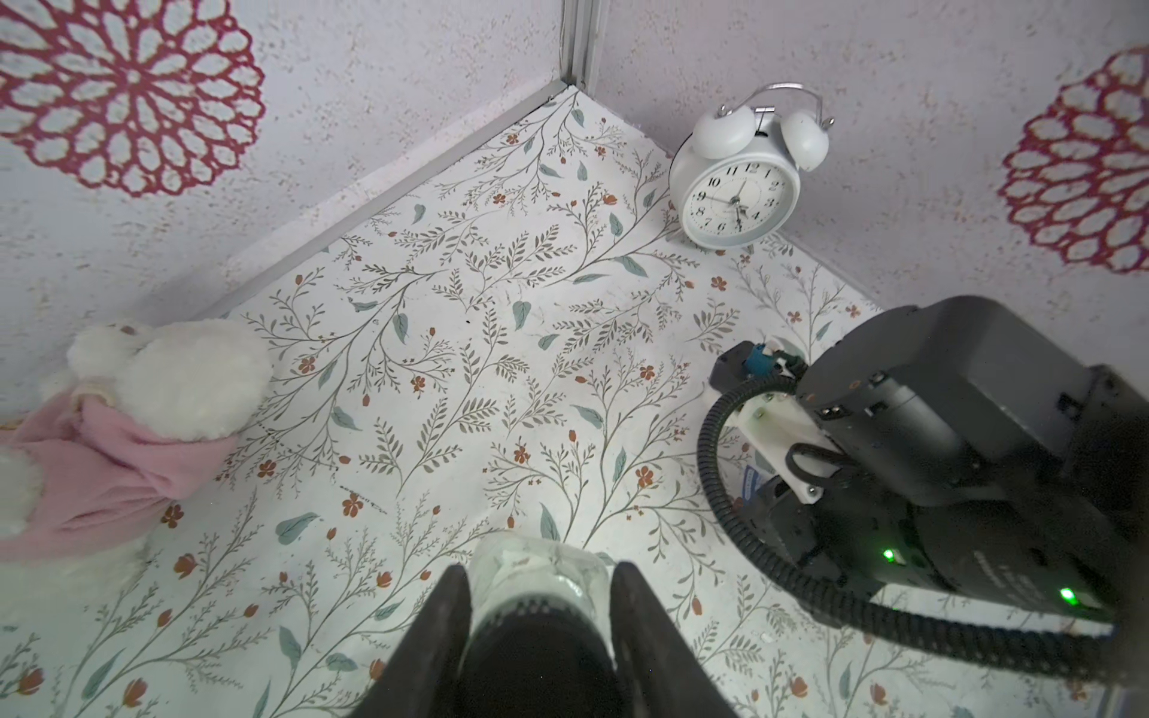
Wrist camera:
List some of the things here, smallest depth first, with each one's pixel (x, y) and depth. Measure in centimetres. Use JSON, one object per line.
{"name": "white plush toy", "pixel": [140, 417], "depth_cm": 24.9}
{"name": "white alarm clock", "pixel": [735, 180], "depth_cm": 36.2}

